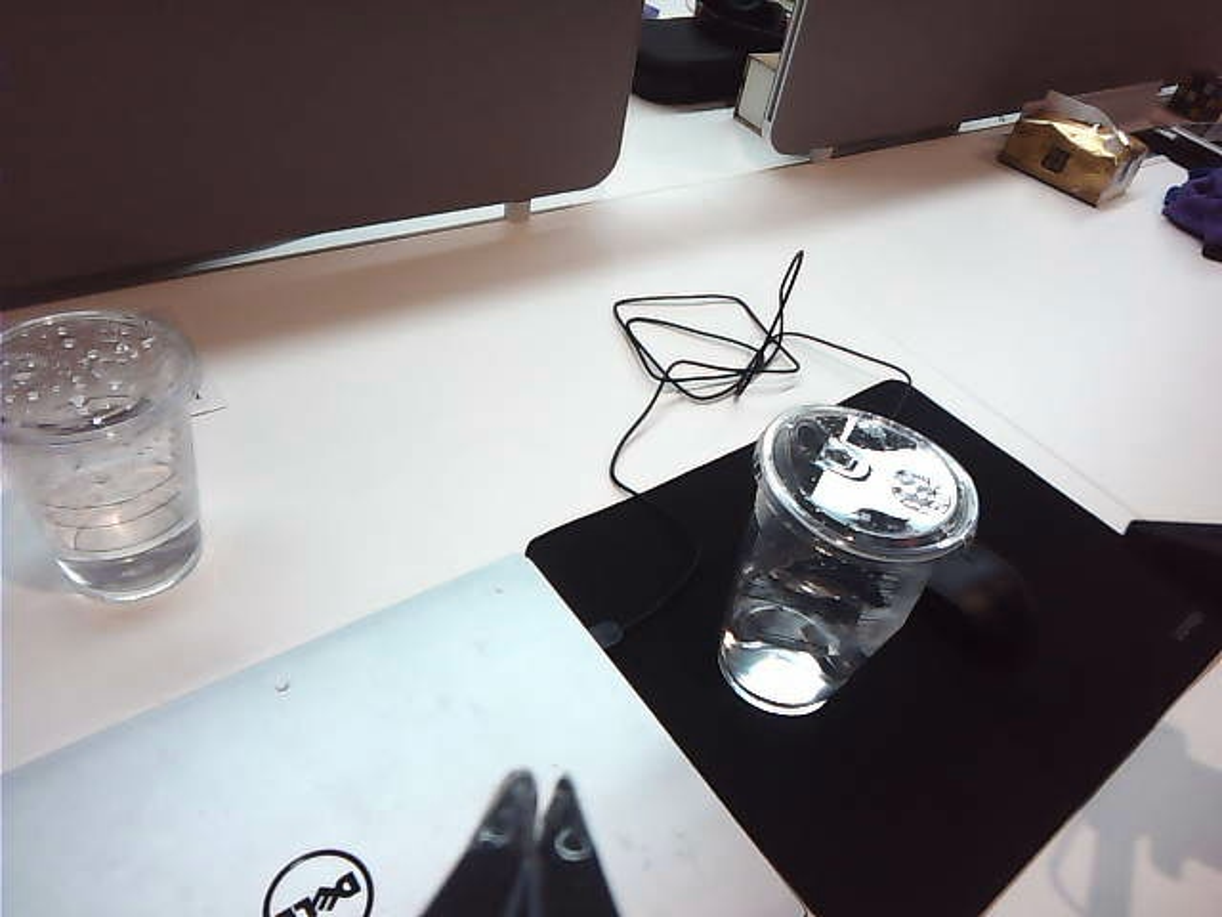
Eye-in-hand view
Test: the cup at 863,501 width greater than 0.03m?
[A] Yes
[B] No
A
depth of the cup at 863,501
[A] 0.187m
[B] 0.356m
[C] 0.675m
B
